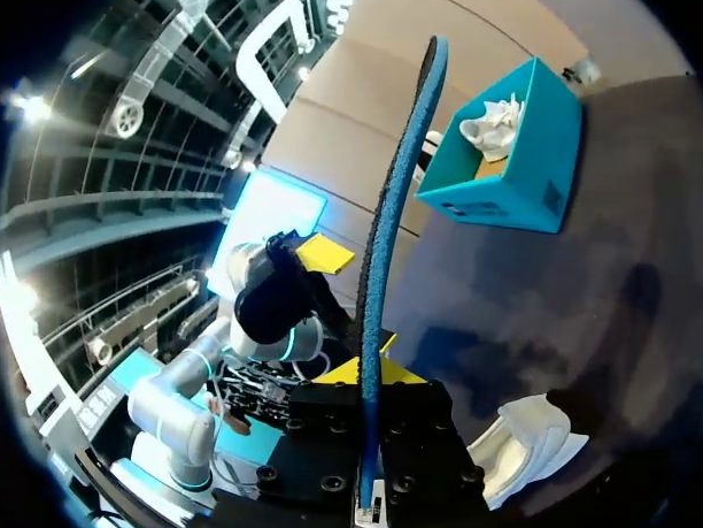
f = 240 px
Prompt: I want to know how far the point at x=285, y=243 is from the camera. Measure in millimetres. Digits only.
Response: 223

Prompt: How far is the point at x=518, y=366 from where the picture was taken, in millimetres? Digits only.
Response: 253

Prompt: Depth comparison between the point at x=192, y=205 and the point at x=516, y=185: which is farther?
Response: point at x=192, y=205

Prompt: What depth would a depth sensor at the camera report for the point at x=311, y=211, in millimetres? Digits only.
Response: 1776

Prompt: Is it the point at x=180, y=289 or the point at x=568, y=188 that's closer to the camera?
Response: point at x=568, y=188

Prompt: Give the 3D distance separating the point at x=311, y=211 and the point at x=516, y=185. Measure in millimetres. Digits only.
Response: 1639

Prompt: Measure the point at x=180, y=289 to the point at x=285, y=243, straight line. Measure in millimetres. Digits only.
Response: 6659

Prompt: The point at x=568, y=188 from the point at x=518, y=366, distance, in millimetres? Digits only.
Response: 286

